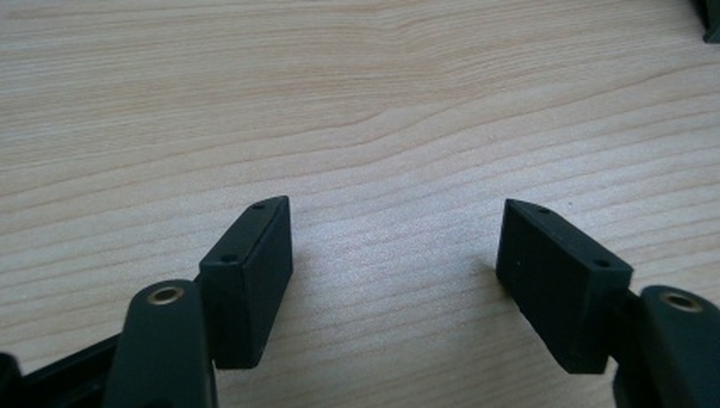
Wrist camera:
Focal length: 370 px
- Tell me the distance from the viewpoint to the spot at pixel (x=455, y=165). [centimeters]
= 13.0
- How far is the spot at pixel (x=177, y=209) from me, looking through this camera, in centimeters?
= 12.1
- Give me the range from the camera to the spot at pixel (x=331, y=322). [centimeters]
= 10.4
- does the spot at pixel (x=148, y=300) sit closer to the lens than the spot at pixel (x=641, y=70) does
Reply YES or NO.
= YES.
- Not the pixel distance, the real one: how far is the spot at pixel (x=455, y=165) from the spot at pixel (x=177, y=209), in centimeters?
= 9.5
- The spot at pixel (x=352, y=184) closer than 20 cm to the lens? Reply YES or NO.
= YES.
